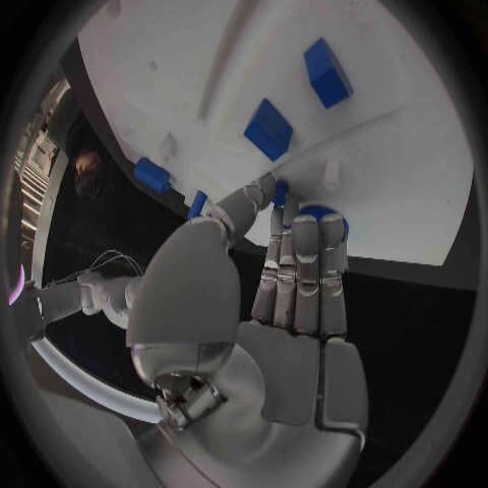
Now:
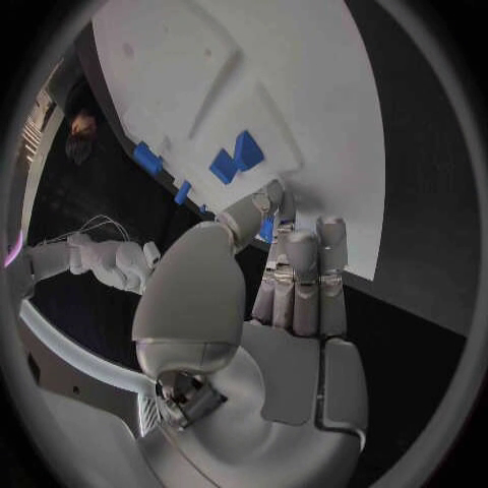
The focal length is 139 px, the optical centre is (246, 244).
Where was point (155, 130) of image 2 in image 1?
[154, 130]
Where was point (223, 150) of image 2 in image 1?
[262, 106]
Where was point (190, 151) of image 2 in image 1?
[203, 143]
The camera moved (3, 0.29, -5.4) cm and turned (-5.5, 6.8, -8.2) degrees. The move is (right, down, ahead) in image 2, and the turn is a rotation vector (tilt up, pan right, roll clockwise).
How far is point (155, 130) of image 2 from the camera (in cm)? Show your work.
Match in image 1: (154, 130)
Lens distortion: too large to triangulate
Estimated depth ≈ 14.5 cm
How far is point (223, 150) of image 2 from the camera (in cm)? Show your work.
Match in image 1: (262, 106)
Lens distortion: too large to triangulate
Estimated depth ≈ 10.8 cm
